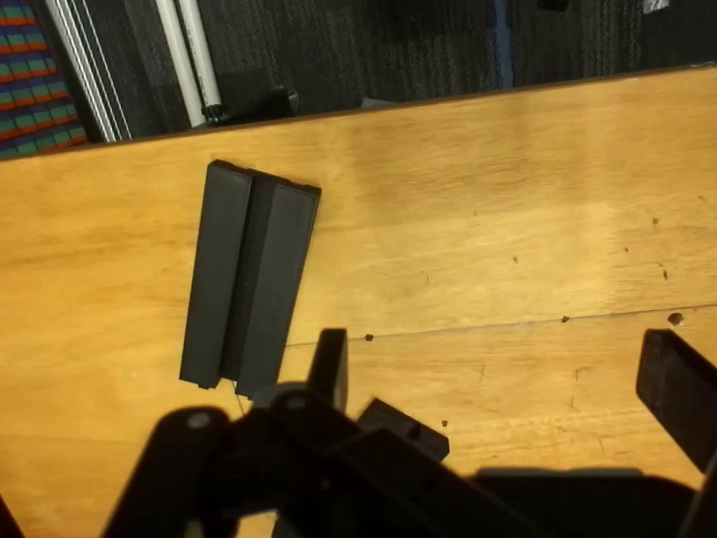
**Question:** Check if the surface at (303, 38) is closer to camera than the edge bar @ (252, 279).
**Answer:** No.

